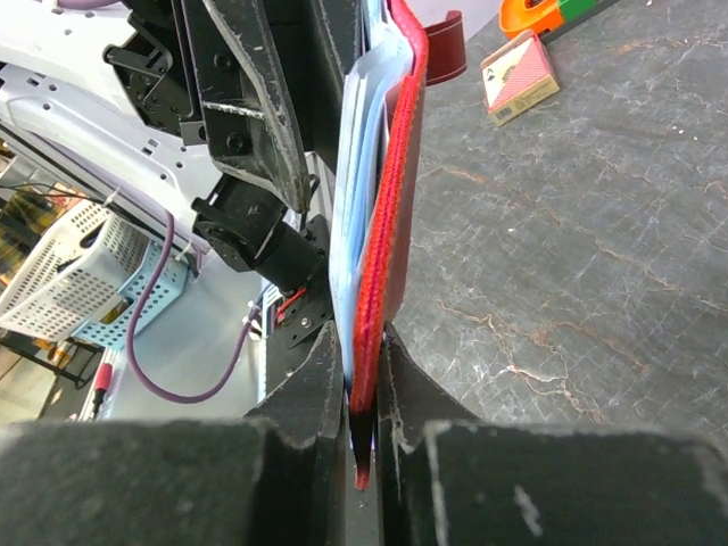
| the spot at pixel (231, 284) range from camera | 0.716 meters |
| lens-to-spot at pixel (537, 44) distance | 0.486 meters |
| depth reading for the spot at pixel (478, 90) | 0.560 meters |
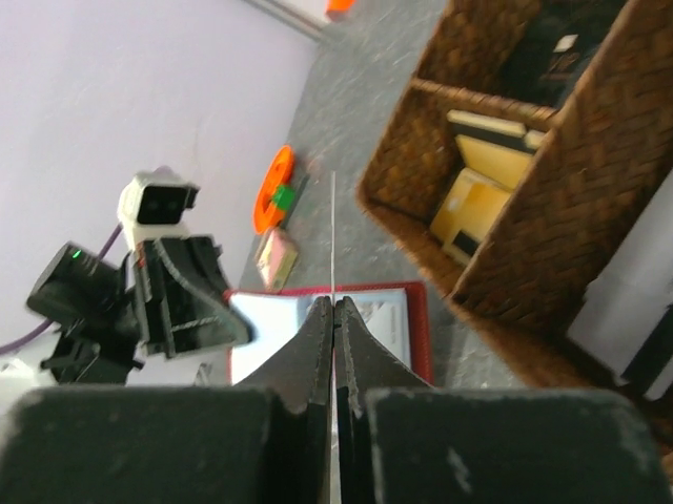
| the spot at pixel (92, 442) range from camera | 0.032 meters |
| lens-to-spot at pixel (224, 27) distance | 0.862 meters |
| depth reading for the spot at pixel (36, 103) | 0.747 meters |
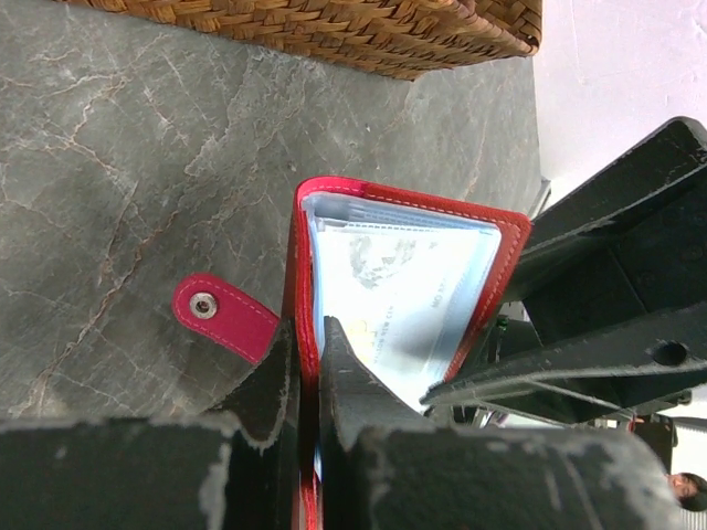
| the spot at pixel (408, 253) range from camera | 0.154 meters |
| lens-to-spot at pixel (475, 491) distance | 0.031 meters |
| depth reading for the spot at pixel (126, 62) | 0.147 meters |
